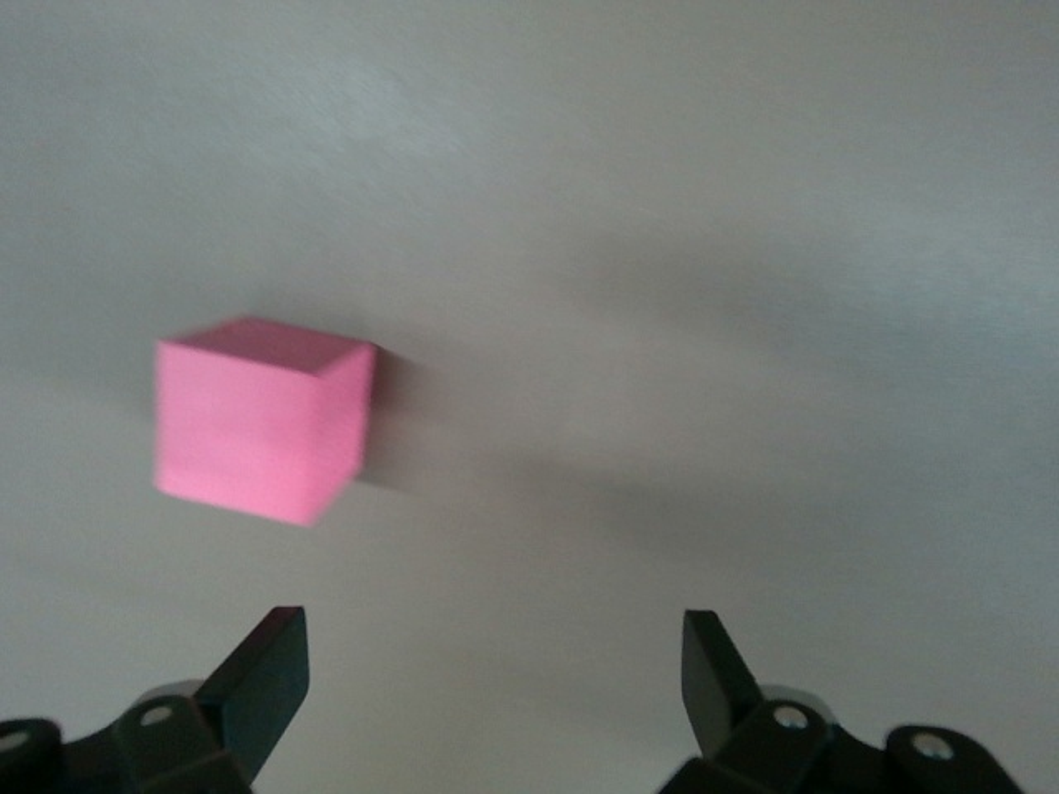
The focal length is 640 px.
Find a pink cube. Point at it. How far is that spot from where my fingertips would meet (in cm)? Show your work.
Where the fingertips would meet: at (494, 646), depth ≈ 16.4 cm
Pink cube: at (262, 397), depth ≈ 22.8 cm
Ahead = object depth - fingertip depth = 22.8 - 16.4 = 6.4 cm
Right of the fingertips ≈ -8.7 cm
Down from the fingertips ≈ -6.4 cm
Straight-line distance = sqrt(ahead^2 + right^2 + down^2) = sqrt(6.4^2 + (-8.7)^2 + (-6.4)^2) = 12.6 cm
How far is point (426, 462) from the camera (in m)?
0.29
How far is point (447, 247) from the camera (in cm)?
26.7
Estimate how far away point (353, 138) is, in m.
0.26
